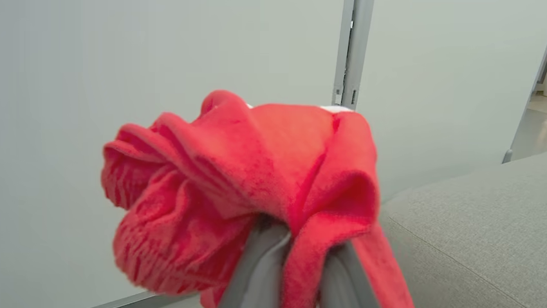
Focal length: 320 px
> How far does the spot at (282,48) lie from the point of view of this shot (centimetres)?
Approximately 63.9 cm.
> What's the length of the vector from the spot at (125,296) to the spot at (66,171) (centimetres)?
Estimated: 30.2 cm.
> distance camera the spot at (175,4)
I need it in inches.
20.4 in or so.
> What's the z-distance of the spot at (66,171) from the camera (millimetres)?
The camera is 524 mm from the spot at (66,171).
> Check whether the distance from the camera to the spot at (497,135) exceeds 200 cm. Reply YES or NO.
NO
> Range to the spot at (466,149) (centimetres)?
112.7 cm from the camera.
